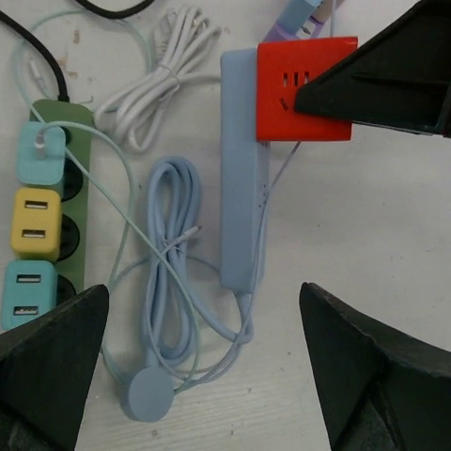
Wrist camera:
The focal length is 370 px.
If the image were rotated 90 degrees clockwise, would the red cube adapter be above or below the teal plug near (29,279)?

Below.

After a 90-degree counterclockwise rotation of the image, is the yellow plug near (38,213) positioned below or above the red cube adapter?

Below.

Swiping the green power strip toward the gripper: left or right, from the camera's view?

Right.

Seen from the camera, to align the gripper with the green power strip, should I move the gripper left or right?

Left.

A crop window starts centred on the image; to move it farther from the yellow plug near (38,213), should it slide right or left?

Right.

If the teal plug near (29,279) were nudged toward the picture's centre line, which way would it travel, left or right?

Right.

